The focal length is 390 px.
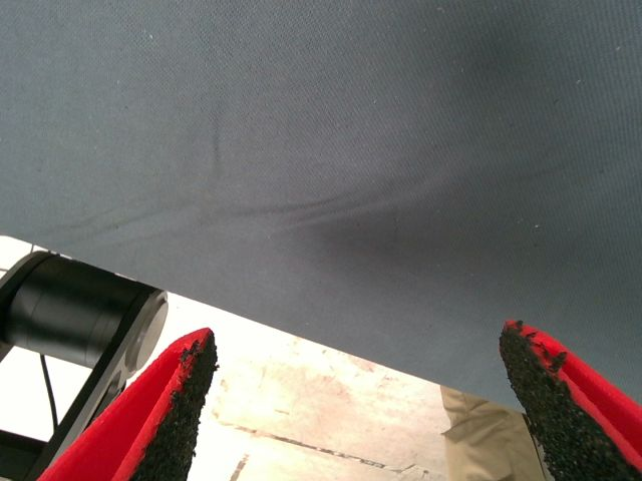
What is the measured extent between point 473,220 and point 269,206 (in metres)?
0.09

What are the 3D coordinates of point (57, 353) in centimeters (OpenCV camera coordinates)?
(-34.1, 15.0, 48.3)

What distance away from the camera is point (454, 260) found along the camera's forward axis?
17.5cm

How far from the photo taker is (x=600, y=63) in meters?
0.12

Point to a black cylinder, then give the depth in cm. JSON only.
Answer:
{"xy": [80, 312], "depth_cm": 46.9}

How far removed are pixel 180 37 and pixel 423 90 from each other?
0.09 m

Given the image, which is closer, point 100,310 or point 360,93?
point 360,93

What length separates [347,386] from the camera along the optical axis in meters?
1.97

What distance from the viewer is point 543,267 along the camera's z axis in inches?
6.76

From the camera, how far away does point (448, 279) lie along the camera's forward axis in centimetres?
18.3

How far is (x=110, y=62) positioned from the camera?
13.8cm

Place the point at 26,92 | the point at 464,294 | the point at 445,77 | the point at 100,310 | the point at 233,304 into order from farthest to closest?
the point at 100,310
the point at 233,304
the point at 464,294
the point at 26,92
the point at 445,77

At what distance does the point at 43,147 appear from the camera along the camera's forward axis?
16.4 centimetres

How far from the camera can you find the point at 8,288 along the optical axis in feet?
1.49

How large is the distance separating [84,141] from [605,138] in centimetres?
20.1

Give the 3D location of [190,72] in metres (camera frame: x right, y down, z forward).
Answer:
(-0.049, -0.058, 0.137)

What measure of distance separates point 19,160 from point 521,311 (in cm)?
24.5

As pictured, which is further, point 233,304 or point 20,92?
point 233,304
